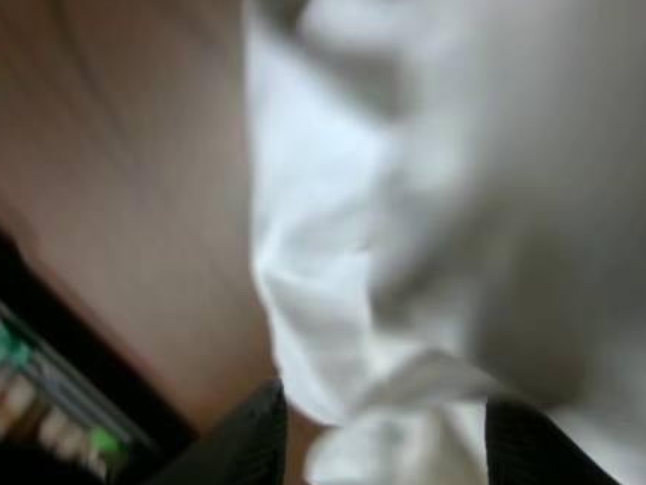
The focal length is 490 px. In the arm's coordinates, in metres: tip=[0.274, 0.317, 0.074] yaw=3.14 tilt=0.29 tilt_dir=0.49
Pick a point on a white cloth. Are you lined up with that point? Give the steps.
White cloth: at (557, 142)
Where the gripper would land: (445, 233)
Gap right in the image ≈ 0.029 m
Gap up in the image ≈ 0.028 m
Image right, in the arm's axes = (cos(yaw), sin(yaw)) = (cos(3.14), sin(3.14)) = (-1.000, 0.002)
Image up, in the arm's axes = (-sin(yaw), cos(yaw)) = (-0.002, -1.000)
Move = gap right * image right + gap up * image up = 0.029 * (-1.000, 0.002) + 0.028 * (-0.002, -1.000) = (-0.029, -0.028) m
New position = tip + move = (0.274, 0.317) + (-0.029, -0.028) = (0.245, 0.289) m
Length of the move = sqrt((-0.029)^2 + (-0.028)^2) = 0.040 m
Lined up (within 0.02 m)? 0.040 >= 0.02, so no
